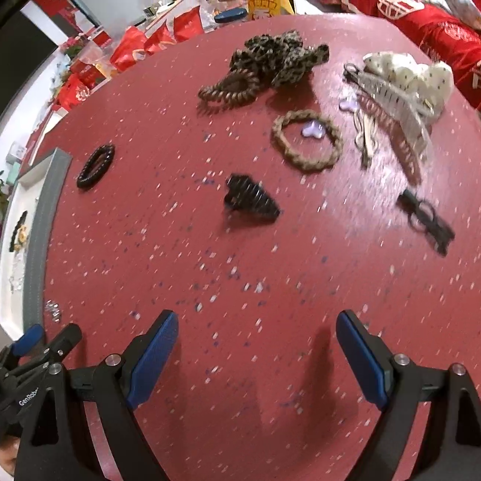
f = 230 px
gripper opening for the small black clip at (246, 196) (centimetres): 2
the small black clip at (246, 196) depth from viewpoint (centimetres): 14
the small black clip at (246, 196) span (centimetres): 3
